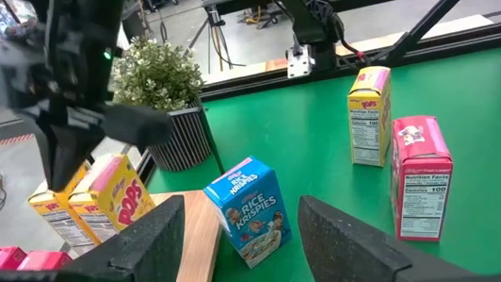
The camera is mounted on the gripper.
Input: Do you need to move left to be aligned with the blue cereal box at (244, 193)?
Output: no
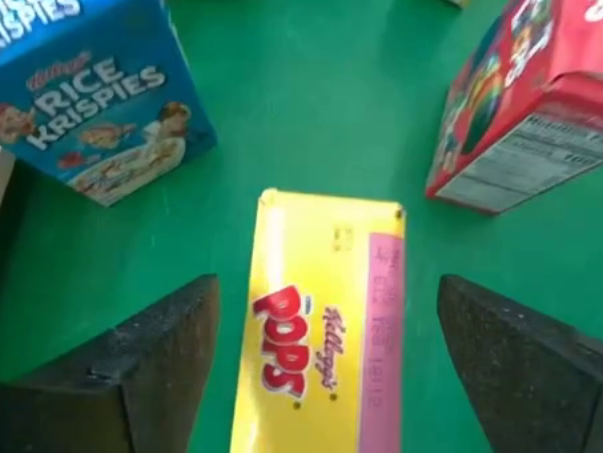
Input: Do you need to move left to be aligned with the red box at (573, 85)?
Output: no
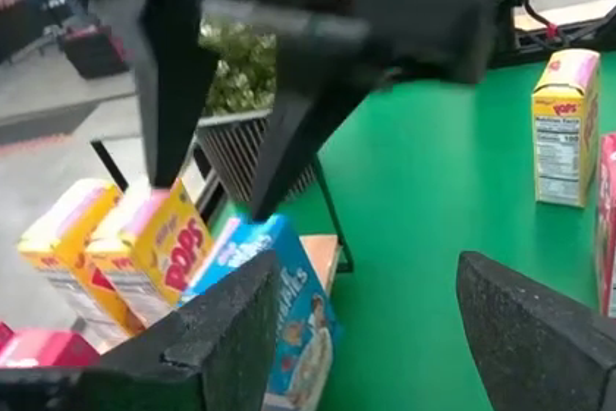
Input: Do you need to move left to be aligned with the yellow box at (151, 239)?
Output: yes
